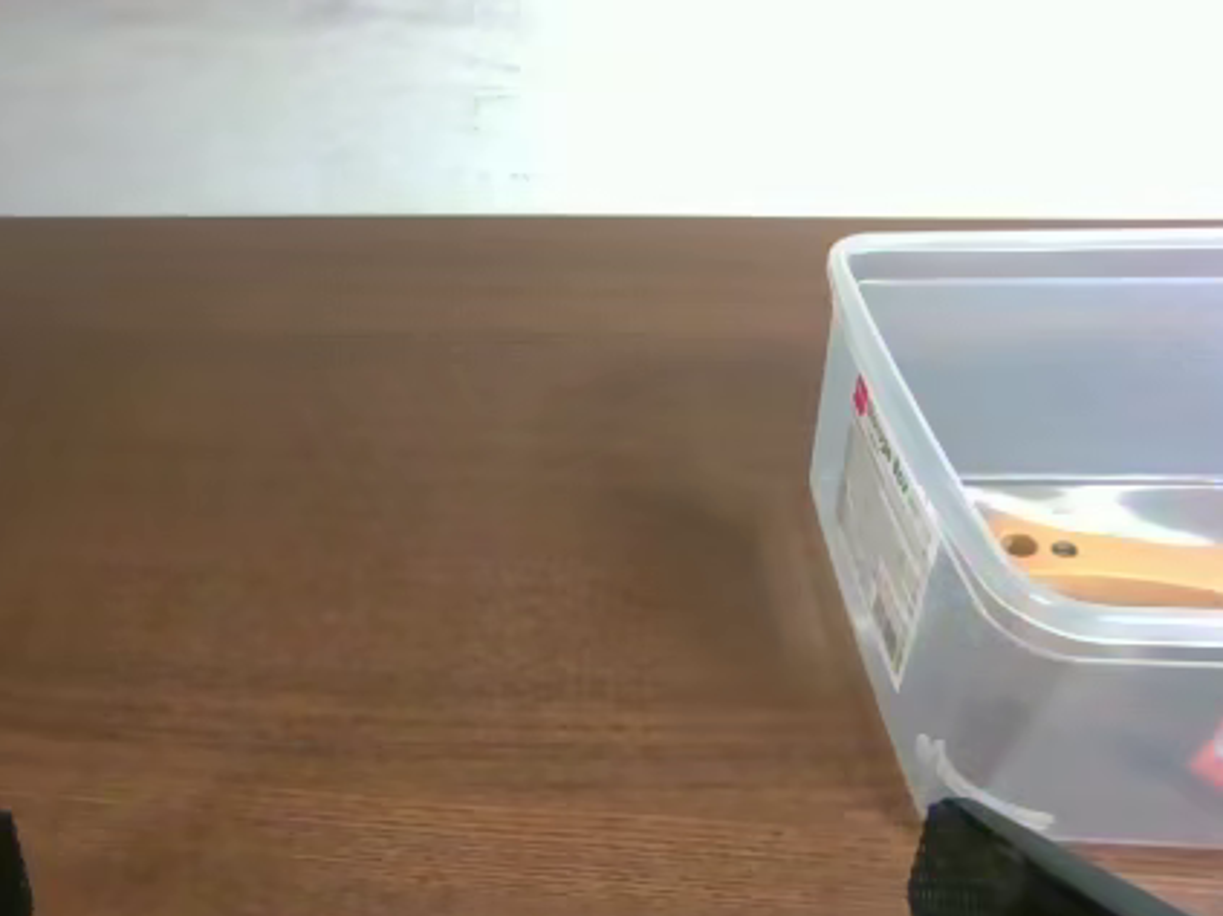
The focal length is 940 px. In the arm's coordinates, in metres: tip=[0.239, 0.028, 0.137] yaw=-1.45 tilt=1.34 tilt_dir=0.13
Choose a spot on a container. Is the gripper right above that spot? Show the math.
Container: pixel (1114, 388)
Spot straight below the gripper: below the picture
Gap right in the picture ~ 0.230 m
Gap up in the picture ~ 0.243 m
Picture right, in the arm's axes = (cos(yaw), sin(yaw)) = (cos(-1.45), sin(-1.45)) = (0.121, -0.993)
Picture up, in the arm's axes = (-sin(yaw), cos(yaw)) = (0.993, 0.121)
Move = gap right * picture right + gap up * picture up = 0.230 * (0.121, -0.993) + 0.243 * (0.993, 0.121) = (0.269, -0.199) m
Target = tip + move = (0.239, 0.028) + (0.269, -0.199) = (0.508, -0.171) m
Distance to move = sqrt(0.269**2 + (-0.199)**2) = 0.335 m
Lined up (within 0.02 m)? 0.335 >= 0.02, so no
